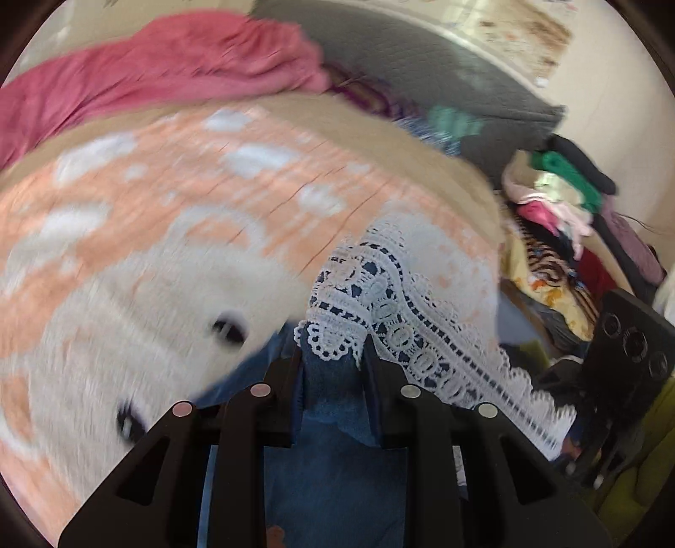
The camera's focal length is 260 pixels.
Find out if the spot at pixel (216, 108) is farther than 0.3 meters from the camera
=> yes
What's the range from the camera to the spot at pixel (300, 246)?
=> approximately 0.286 meters
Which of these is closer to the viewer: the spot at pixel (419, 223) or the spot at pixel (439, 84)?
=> the spot at pixel (419, 223)
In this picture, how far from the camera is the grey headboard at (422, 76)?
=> approximately 0.965 meters
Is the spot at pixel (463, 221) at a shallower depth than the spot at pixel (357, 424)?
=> no
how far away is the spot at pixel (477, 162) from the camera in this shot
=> approximately 1.073 meters
